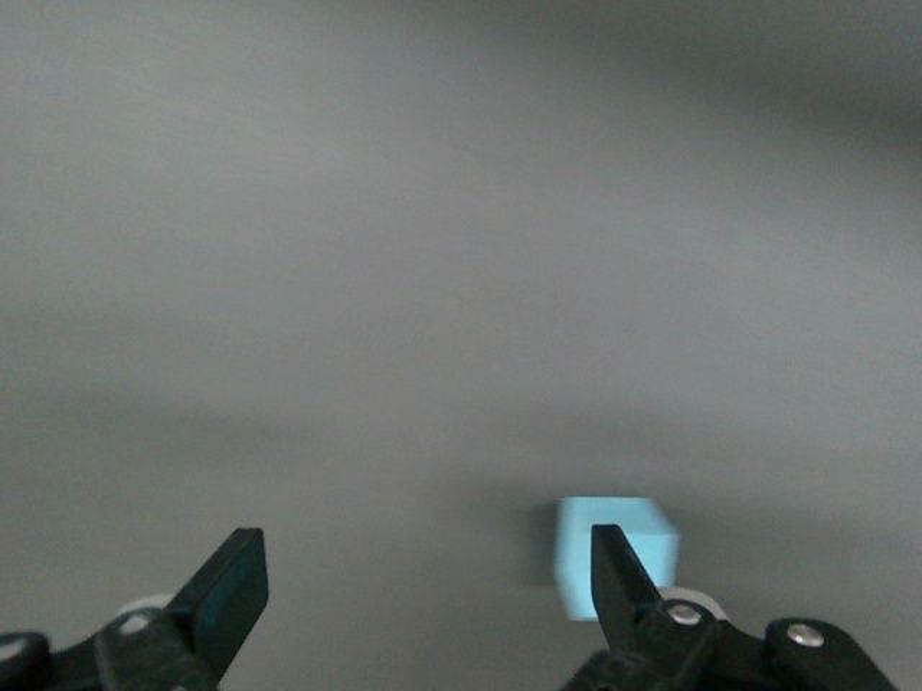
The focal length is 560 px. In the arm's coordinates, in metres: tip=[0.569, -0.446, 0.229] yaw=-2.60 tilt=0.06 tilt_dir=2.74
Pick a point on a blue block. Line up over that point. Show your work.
Blue block: at (651, 536)
Going straight down, the gripper lands at: (438, 391)
Error right in the image ≈ 0.128 m
Error up in the image ≈ -0.075 m
Image right, in the arm's axes = (cos(yaw), sin(yaw)) = (cos(-2.60), sin(-2.60)) = (-0.857, -0.516)
Image up, in the arm's axes = (-sin(yaw), cos(yaw)) = (0.516, -0.857)
Move = error right * image right + error up * image up = 0.128 * (-0.857, -0.516) + (-0.075) * (0.516, -0.857) = (-0.148, -0.002) m
Goal = tip + move = (0.569, -0.446) + (-0.148, -0.002) = (0.421, -0.448) m
Distance to move = sqrt((-0.148)^2 + (-0.002)^2) = 0.148 m
Already lined up (within 0.02 m)? 0.148 >= 0.02, so no
